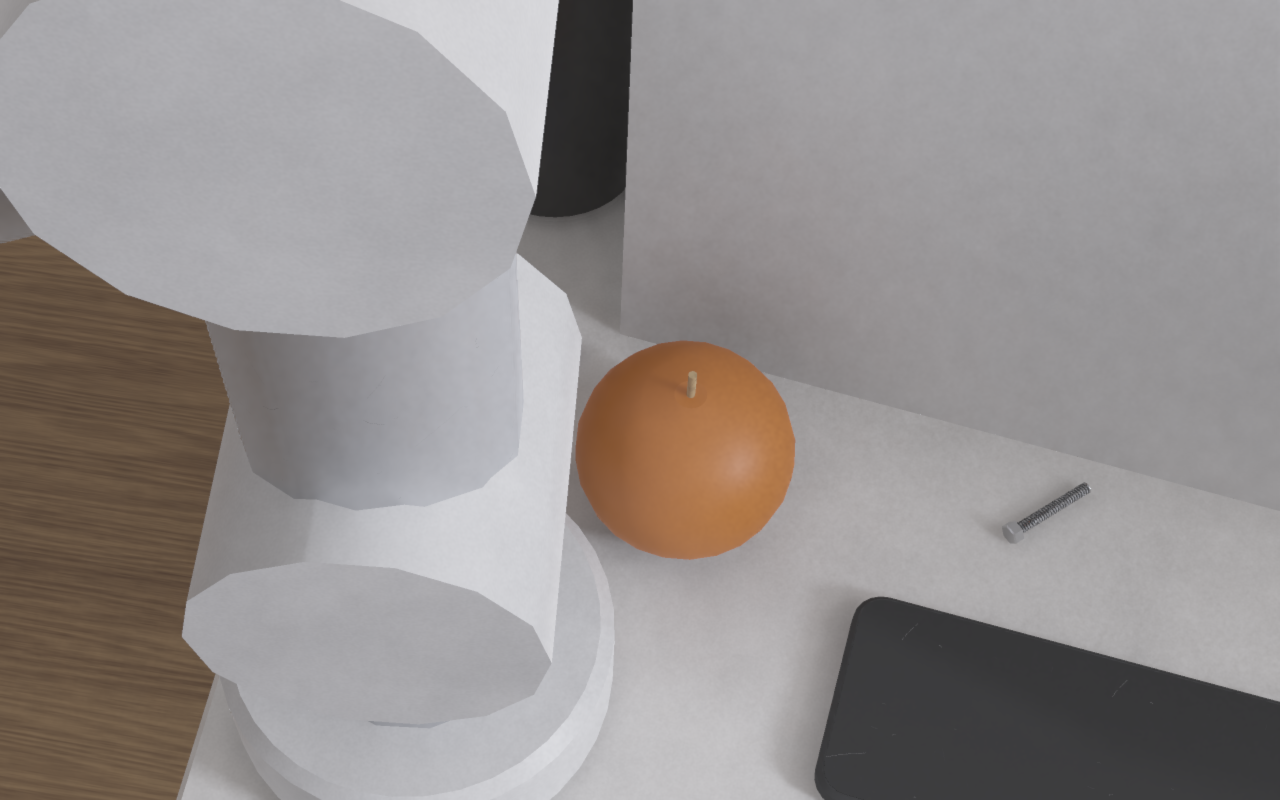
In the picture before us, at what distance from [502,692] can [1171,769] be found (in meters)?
0.209

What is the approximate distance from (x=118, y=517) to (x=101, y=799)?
24.1 cm

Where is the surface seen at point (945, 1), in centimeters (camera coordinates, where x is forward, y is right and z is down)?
(44.7, 7.6, -9.9)

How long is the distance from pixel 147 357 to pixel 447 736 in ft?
3.715

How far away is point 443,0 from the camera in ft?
0.839

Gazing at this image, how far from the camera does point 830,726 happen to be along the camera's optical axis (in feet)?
1.716

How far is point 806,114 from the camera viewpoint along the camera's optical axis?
1.621 ft

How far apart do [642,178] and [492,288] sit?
0.627ft

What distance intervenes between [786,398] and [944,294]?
0.077 m

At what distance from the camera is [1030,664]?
0.536 metres

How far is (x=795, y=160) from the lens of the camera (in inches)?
20.10

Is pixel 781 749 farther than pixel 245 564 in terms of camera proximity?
Yes

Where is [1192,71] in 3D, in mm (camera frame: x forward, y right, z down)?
(442, 136, -81)

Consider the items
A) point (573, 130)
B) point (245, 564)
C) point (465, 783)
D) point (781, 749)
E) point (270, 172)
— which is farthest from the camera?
point (573, 130)

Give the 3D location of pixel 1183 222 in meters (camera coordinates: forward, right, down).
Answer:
(0.485, 0.146, -0.048)

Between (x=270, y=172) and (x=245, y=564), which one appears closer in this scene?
(x=270, y=172)

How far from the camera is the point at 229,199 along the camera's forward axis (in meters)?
0.281

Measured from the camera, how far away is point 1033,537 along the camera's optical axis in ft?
1.866

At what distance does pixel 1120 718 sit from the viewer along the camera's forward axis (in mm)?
527

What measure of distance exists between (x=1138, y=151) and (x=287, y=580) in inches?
9.61

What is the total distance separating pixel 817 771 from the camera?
0.516 meters

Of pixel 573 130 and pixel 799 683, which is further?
pixel 573 130

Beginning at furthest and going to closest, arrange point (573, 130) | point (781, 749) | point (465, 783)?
point (573, 130)
point (781, 749)
point (465, 783)
